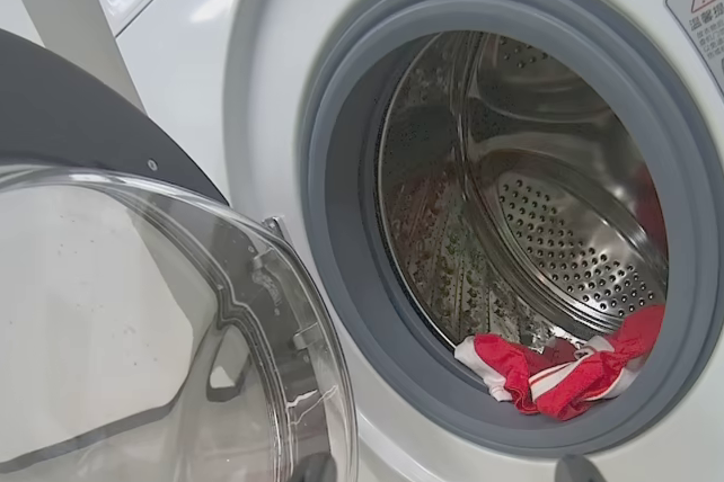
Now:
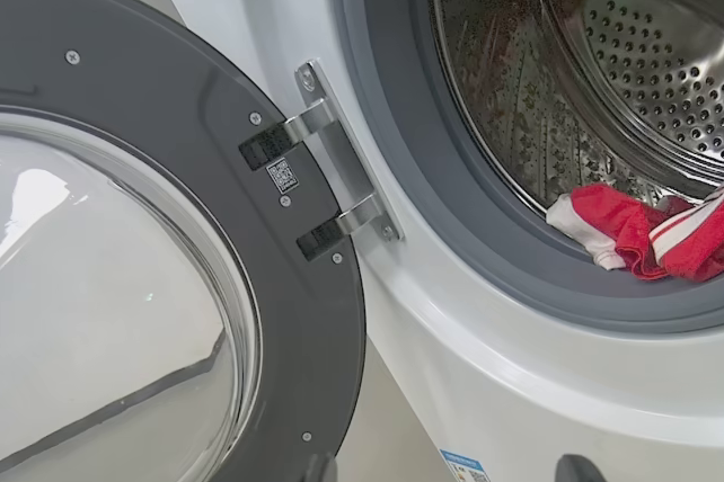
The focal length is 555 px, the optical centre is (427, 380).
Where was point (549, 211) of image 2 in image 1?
[457, 347]
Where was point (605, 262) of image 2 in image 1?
[496, 395]
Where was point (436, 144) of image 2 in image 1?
[373, 290]
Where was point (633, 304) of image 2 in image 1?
[514, 433]
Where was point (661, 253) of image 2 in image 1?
[535, 396]
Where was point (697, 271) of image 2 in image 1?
[559, 413]
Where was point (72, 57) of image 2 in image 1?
moved
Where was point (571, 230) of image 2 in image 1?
[473, 365]
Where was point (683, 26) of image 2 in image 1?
[573, 208]
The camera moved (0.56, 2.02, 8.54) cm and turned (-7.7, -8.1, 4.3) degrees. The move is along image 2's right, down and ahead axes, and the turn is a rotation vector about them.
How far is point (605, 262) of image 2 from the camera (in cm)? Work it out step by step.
In image 1: (496, 395)
Lens distortion: small
Without the rotation = (496, 395) rotated by (7.7, 8.1, -4.3) degrees = (576, 311)
Parallax in y = 311 - 262 = 49 px
Pixels from centre = 311 - 380 = -69 px
Depth = (focal length · move down - pixels from centre · move ahead) / parallax = (555 · 2.02 - (-69) · 8.54) / 49 = (1121.1 - (-589.26)) / 49 = 1710.36 / 49 = 34.9 cm
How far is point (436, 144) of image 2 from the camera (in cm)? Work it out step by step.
In image 1: (373, 290)
Lens distortion: small
Without the rotation = (373, 290) rotated by (7.7, 8.1, -4.3) degrees = (442, 213)
Parallax in y = 213 - 144 = 69 px
Pixels from centre = 213 - 380 = -167 px
Depth = (focal length · move down - pixels from centre · move ahead) / parallax = (555 · 2.02 - (-167) · 8.54) / 69 = (1121.1 - (-1426.18)) / 69 = 2547.28 / 69 = 36.9 cm
